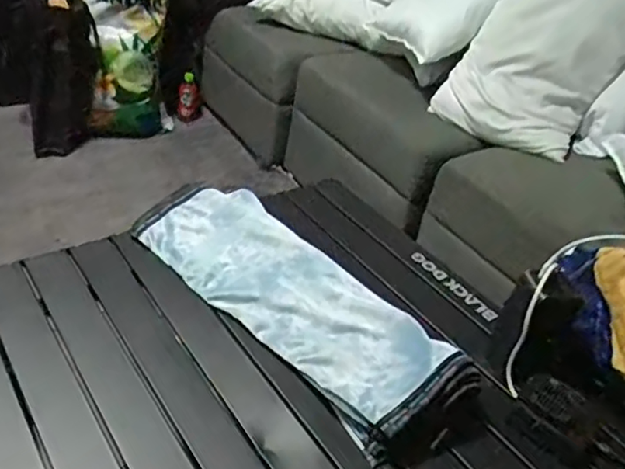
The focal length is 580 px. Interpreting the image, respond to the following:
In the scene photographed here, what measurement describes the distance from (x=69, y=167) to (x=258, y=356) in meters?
1.258

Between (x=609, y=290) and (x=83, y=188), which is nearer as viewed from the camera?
(x=609, y=290)

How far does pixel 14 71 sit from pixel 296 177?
941 mm

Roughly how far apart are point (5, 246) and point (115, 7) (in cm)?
75.3

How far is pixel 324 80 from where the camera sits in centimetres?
147.8

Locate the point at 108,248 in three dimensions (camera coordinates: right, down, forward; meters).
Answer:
(-0.277, 0.020, 0.769)

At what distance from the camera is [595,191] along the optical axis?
1247mm

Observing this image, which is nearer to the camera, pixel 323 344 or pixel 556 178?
pixel 323 344

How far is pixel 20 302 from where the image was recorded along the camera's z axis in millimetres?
668

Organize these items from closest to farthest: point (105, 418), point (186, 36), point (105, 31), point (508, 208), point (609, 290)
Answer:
point (105, 418) < point (609, 290) < point (508, 208) < point (105, 31) < point (186, 36)

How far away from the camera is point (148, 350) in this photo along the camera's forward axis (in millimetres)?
642

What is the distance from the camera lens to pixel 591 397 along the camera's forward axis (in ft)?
2.149

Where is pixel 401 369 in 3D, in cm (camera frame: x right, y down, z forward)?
(9.3, 14.3, 62.0)

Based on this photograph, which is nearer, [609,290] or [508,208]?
[609,290]

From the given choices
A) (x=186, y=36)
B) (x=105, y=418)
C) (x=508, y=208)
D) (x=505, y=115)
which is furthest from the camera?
(x=186, y=36)

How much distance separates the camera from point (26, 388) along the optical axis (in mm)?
579

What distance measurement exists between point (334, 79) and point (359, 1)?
33.7 cm

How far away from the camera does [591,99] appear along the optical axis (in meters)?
1.331

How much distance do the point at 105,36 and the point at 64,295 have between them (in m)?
1.204

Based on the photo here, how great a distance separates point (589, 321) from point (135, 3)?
148.7 centimetres

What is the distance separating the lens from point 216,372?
0.641m

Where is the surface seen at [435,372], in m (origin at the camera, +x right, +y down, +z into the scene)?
(0.125, 0.141, 0.601)

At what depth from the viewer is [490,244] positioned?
3.930 feet
